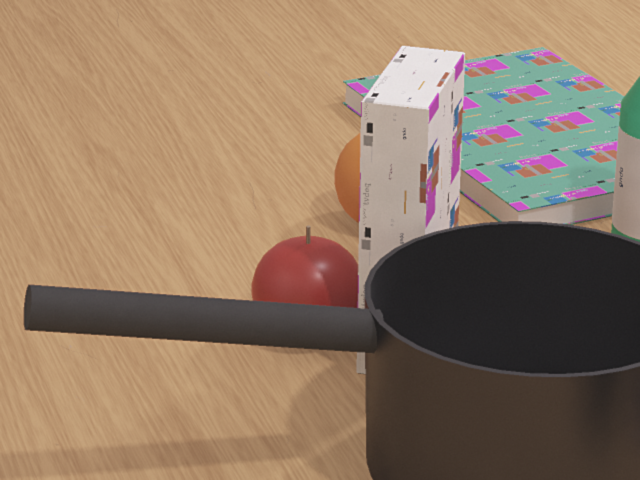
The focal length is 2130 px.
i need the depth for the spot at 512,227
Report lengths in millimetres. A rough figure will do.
approx. 1127 millimeters
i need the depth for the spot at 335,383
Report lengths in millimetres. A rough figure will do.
approx. 1162 millimeters
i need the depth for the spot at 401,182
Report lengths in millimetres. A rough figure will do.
approx. 1116 millimeters
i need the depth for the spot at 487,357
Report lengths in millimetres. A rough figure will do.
approx. 1157 millimeters
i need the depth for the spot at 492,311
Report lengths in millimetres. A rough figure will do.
approx. 1146 millimeters
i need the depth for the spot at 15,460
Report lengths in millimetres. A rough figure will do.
approx. 1087 millimeters
